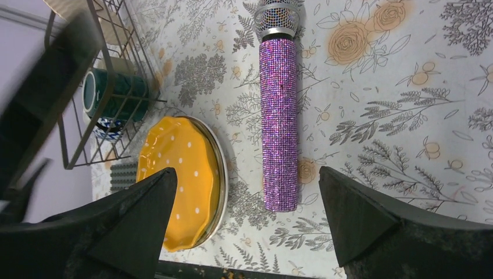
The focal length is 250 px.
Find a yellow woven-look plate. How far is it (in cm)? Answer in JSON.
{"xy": [177, 148], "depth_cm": 38.3}
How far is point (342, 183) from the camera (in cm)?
11.3
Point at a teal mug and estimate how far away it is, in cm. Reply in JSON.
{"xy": [96, 77], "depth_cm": 40.2}
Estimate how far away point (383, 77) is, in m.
0.233
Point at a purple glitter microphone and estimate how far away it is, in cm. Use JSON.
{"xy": [278, 14], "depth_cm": 25.9}
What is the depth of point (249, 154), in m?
0.333
